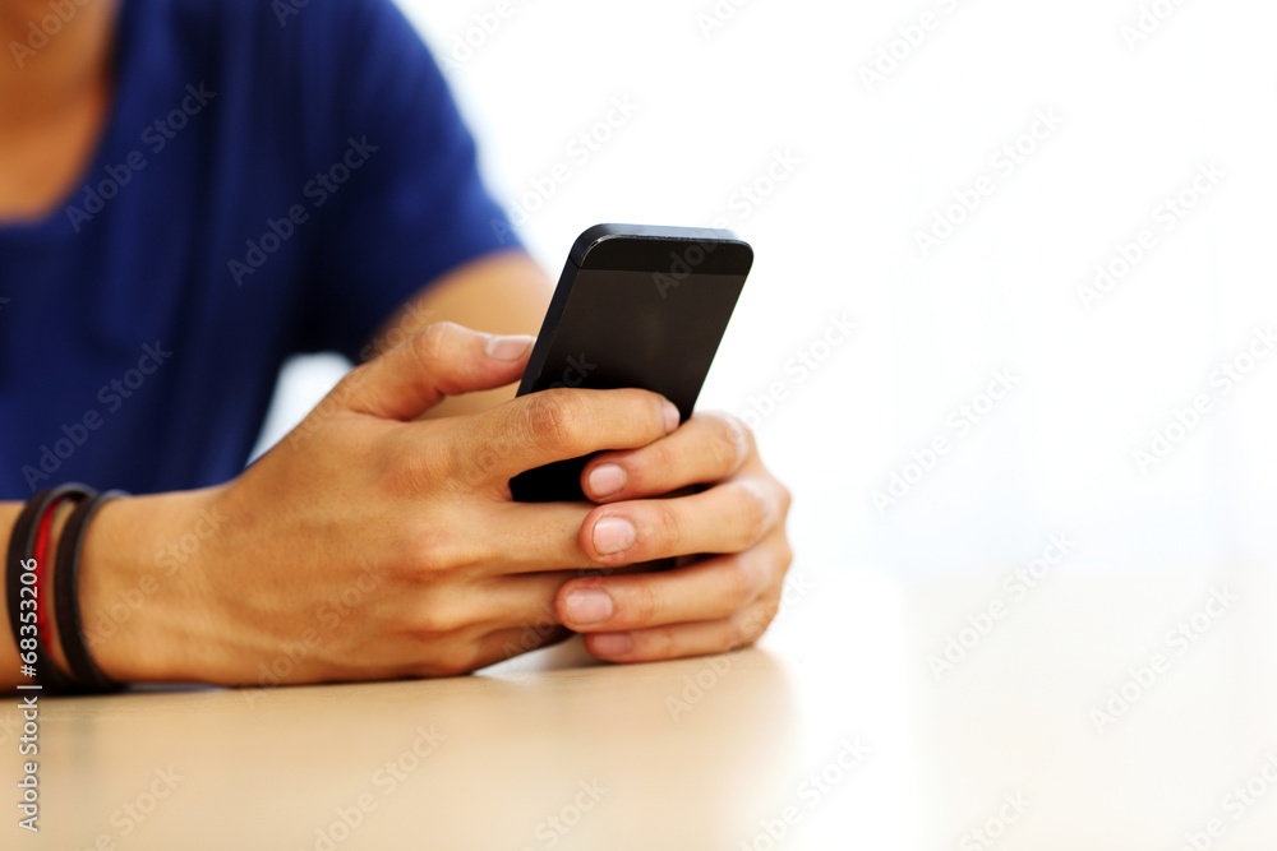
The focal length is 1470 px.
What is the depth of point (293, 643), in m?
0.484
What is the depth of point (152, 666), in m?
0.484
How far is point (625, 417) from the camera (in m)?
0.479
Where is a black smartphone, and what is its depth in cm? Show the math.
Location: (632, 324)
Edge pixels: (510, 490), (709, 230)
Span in pixels = √((709 − 510)² + (490 − 230)²) = 327 px
Physical span ≈ 10.5 cm
Distance = focal length × physical span / span in pixels = 1470 × 10.5 / 327 = 47.2 cm
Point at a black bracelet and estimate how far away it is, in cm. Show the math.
Location: (72, 597)
Edge pixels: (77, 505), (82, 689)
Span in pixels = √((82 − 77)² + (689 − 505)²) = 184 px
Physical span ≈ 5.9 cm
Distance = focal length × physical span / span in pixels = 1470 × 5.9 / 184 = 47.1 cm
